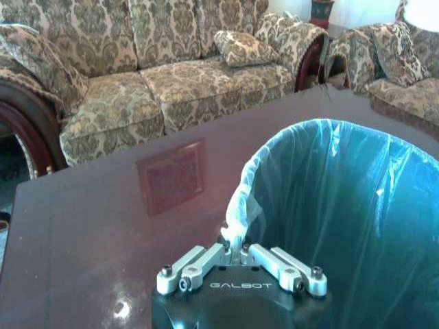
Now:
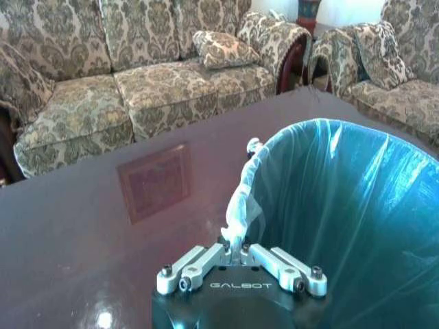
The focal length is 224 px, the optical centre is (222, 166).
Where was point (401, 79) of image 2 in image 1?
[417, 77]
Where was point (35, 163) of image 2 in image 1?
[78, 152]
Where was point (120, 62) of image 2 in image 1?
[146, 59]
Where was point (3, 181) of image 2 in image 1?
[49, 168]
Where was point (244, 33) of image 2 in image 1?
[262, 33]
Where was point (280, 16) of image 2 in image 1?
[295, 17]
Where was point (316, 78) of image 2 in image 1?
[332, 76]
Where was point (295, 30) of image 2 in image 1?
[313, 30]
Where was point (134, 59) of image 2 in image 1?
[159, 57]
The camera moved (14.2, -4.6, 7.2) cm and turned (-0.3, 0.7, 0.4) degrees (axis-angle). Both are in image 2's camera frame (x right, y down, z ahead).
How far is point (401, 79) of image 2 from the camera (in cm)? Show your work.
Same point in image 1: (417, 77)
Lens distortion: small, but non-square pixels can throw off triangulation
Depth ≈ 158.6 cm
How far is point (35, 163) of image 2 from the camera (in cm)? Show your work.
Same point in image 1: (78, 152)
Lens distortion: small
Corrected for the turn = (78, 152) rotated by (0.3, -0.7, -0.4) degrees = (74, 152)
Shift in x = 74 - 35 = 39 px
Pixels from centre = 74 - 222 = -148 px
Depth = (focal length × move right - pixels from centre × move ahead) / shift = (224 × 14.2 - (-148) × 7.2) / 39 = (3180.8 - (-1065.6)) / 39 = 4246.4 / 39 = 108.9 cm
